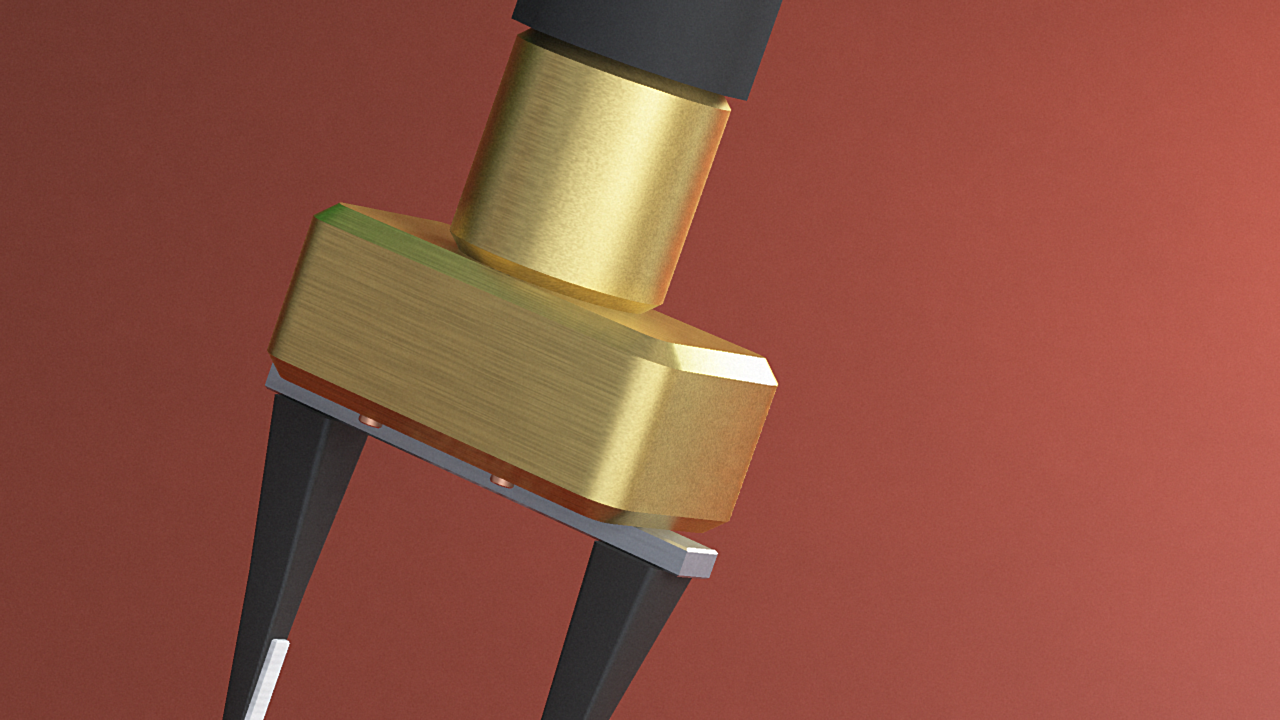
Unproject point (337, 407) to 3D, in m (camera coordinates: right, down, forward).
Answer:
(-0.062, 0.010, 0.945)

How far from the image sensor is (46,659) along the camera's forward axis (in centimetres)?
145.8

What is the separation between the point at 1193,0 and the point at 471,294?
3.314 ft

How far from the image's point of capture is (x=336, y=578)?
59.46 inches

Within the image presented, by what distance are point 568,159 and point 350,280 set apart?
0.174 ft

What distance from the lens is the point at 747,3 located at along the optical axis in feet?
2.964

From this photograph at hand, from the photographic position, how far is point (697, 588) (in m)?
1.535

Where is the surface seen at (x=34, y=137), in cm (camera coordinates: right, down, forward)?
(-21.9, -8.0, 167.6)

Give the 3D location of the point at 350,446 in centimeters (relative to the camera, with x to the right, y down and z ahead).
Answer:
(-5.9, 1.8, 95.1)

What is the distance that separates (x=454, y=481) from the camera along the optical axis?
1.559 metres

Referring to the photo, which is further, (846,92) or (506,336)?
(846,92)

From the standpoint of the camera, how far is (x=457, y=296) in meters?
0.908

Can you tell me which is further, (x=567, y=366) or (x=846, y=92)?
(x=846, y=92)

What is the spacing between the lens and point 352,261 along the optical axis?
3.023ft

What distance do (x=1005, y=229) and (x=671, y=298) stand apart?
0.472 feet

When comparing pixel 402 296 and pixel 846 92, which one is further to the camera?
pixel 846 92

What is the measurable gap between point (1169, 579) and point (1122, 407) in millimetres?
93

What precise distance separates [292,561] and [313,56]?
0.812 meters

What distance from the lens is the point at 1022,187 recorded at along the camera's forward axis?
1749 mm

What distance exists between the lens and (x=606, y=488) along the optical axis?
0.888 m

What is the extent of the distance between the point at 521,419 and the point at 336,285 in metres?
0.052
